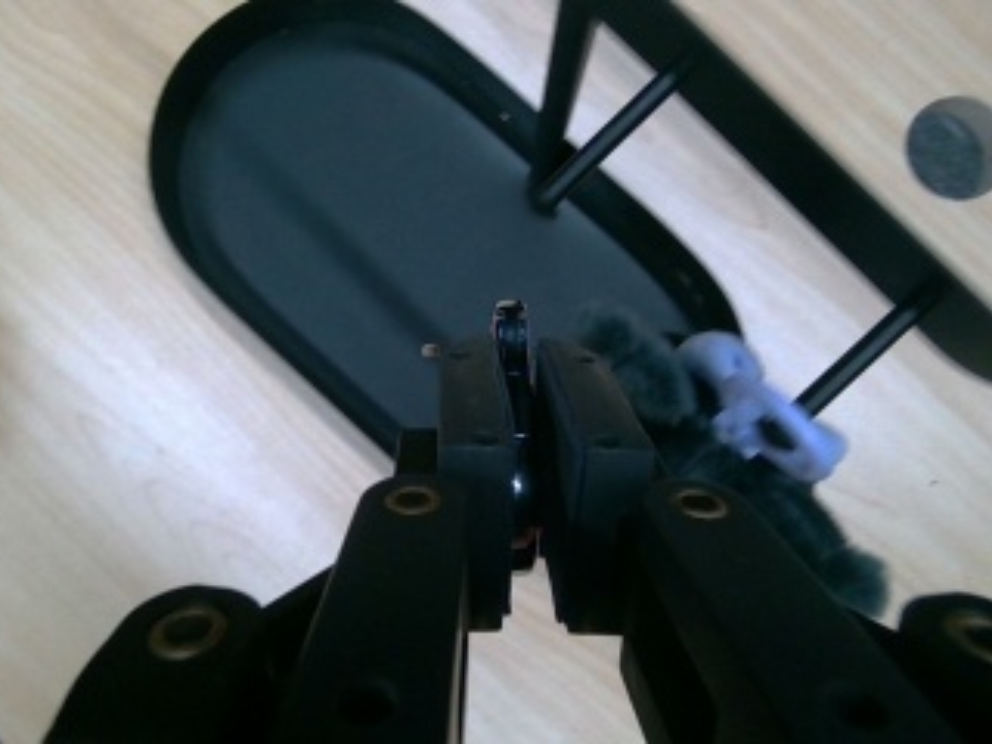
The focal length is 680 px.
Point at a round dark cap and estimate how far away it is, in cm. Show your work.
Position in the image: (962, 147)
Endpoints: (959, 97), (959, 199)
Apparent size = 199 - 97 = 102 px
Real size ~ 4.9 cm
Distance from the camera = focal length * real size / apparent size = 680 * 4.9 / 102 = 32.7 cm
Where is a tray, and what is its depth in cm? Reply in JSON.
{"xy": [317, 172], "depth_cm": 32.1}
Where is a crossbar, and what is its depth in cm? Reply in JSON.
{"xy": [801, 172], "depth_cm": 13.2}
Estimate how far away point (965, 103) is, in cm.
31.9
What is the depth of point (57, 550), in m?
0.32
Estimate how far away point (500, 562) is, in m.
0.08
